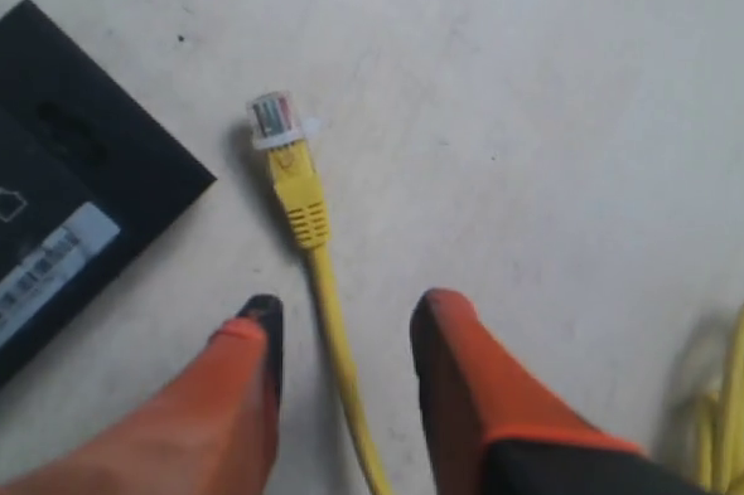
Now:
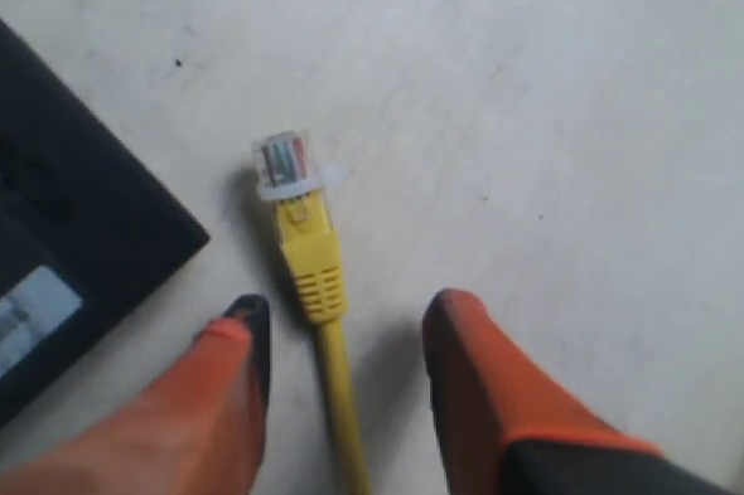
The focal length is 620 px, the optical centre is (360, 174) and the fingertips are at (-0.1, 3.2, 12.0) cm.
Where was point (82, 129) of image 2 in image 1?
[110, 94]
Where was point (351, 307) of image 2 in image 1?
[335, 235]
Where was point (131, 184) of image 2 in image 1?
[151, 137]
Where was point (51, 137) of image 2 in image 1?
[86, 102]
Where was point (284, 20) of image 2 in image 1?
out of view
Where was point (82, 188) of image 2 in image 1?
[114, 141]
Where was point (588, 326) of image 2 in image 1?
[535, 251]
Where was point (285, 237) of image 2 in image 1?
[277, 179]
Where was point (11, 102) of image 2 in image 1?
[54, 75]
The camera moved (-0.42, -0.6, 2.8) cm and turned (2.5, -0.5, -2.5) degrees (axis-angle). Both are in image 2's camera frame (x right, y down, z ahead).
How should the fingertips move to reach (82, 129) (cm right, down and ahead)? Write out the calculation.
Same point in image 1: (110, 94)
Lens distortion: small
With the camera's turn undone = (110, 94) rotated by (-2.5, 0.5, 2.5) degrees = (121, 111)
Shift in x = 121 − 82 = 39 px
Pixels from centre = 121 − 360 = -239 px
Depth = (focal length × move right − pixels from centre × move ahead) ÷ shift = (620 × (-0.42) − (-239) × 2.8) ÷ 39 = (-260.4 − (-669.2)) ÷ 39 = 408.8 ÷ 39 = 10.5 cm
Right of the camera = (x − centre x) × depth ÷ focal length = (82 − 360) × 10.5 ÷ 620 = -4.7 cm
Down from the camera = (y − centre y) × depth ÷ focal length = (129 − 174) × 10.5 ÷ 620 = -0.8 cm
From the fingertips = (right, down, depth) − fingertips = (-4.7, -0.8, 10.5) − (-0.1, 3.2, 12.0) = (-4.6, -4.0, -1.5) cm
Between the fingers? no
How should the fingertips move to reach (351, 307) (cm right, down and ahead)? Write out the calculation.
Same point in image 1: (335, 235)
Lens distortion: small
With the camera's turn undone = (335, 235) rotated by (-2.5, 0.5, 2.5) degrees = (337, 261)
Shift in y = 261 − 307 = -46 px
Pixels from centre = 261 − 174 = 87 px
Depth = (focal length × move down − pixels from centre × move ahead) ÷ shift = (620 × (-0.6) − 87 × 2.8) ÷ (-46) = (-372 − 243.6) ÷ (-46) = -615.6 ÷ (-46) = 13.4 cm
Right of the camera = (x − centre x) × depth ÷ focal length = (351 − 360) × 13.4 ÷ 620 = -0.2 cm
Down from the camera = (y − centre y) × depth ÷ focal length = (307 − 174) × 13.4 ÷ 620 = 2.9 cm
From the fingertips = (right, down, depth) − fingertips = (-0.2, 2.9, 13.4) − (-0.1, 3.2, 12.0) = (-0.1, -0.3, 1.4) cm
Between the fingers? maybe
